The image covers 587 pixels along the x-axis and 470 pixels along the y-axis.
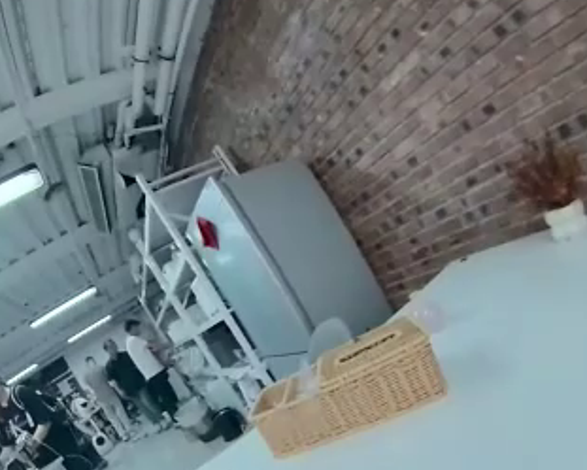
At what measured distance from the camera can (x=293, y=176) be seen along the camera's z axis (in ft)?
5.01

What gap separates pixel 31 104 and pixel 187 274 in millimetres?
1670

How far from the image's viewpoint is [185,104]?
2.30 metres

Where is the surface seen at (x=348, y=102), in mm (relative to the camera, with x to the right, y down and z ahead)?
(263, -617, 1408)

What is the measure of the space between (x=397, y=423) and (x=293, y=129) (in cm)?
158.2

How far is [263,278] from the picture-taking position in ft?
4.09

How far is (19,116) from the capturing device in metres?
1.43

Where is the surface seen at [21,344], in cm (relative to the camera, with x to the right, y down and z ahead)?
(-472.0, 156.2, 333.7)

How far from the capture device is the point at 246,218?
125.2cm

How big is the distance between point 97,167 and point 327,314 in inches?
88.97

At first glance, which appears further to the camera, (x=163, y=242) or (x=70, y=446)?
(x=163, y=242)

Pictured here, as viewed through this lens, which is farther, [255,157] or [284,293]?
[255,157]

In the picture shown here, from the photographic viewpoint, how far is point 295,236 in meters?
1.35

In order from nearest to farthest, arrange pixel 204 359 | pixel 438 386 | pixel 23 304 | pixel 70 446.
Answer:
pixel 438 386 < pixel 70 446 < pixel 204 359 < pixel 23 304

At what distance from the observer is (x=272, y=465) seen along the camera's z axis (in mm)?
388

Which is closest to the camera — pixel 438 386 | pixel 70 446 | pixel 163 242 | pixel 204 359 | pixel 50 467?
pixel 438 386

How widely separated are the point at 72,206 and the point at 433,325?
358.2 centimetres

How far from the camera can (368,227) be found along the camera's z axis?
156.1 cm

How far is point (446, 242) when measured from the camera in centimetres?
128.4

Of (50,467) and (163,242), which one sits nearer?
(50,467)

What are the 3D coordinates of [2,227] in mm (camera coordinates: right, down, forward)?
(-2828, -340, 2065)

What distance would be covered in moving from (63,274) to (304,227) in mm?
4246

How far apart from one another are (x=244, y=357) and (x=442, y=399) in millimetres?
1717
